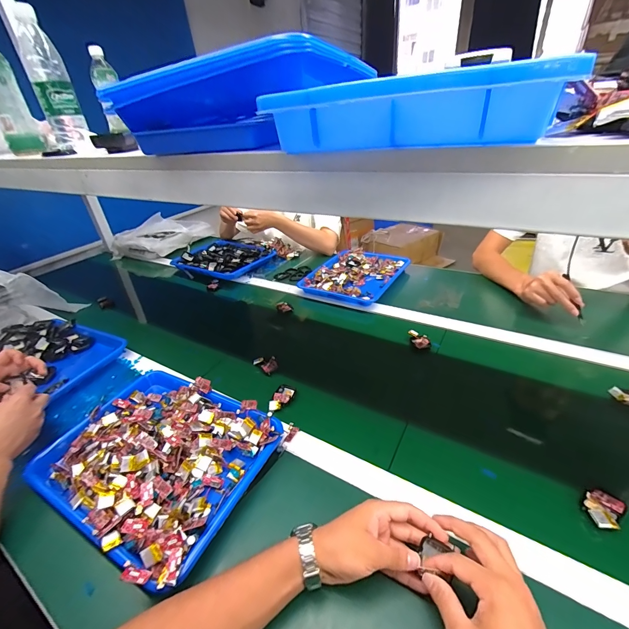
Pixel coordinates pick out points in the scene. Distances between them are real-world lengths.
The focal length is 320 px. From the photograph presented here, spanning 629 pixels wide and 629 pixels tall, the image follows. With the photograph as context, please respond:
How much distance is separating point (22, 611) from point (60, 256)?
1622 millimetres

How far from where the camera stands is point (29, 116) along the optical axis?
65.6cm

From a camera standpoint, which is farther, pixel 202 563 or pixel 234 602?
pixel 202 563

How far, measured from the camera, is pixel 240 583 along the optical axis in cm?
31.3

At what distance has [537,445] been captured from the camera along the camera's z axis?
0.982 meters

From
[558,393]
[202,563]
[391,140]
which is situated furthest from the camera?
[558,393]

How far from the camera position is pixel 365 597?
13.56 inches

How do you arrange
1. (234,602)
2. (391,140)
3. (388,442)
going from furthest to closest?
(388,442) > (234,602) > (391,140)

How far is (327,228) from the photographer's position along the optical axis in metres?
1.125

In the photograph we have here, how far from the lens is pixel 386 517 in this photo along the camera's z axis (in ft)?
1.157

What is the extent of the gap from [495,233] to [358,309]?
1.609 feet

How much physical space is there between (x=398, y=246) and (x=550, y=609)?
227.3 cm

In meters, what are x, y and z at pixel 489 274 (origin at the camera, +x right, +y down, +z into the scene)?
(0.480, -0.111, 0.886)

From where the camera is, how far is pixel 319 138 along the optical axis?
0.258 metres

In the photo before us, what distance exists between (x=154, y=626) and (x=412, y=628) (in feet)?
0.807

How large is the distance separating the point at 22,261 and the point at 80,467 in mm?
1618

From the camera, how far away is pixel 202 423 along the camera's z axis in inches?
20.63

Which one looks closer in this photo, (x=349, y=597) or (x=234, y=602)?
(x=234, y=602)

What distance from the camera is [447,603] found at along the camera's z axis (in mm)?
288

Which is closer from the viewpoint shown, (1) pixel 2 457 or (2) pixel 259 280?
(1) pixel 2 457

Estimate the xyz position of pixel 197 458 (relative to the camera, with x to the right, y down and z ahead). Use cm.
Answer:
(-17.1, 21.0, 46.5)

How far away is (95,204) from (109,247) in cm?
17.0

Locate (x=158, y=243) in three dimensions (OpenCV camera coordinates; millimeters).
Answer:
(-595, -270, 1219)
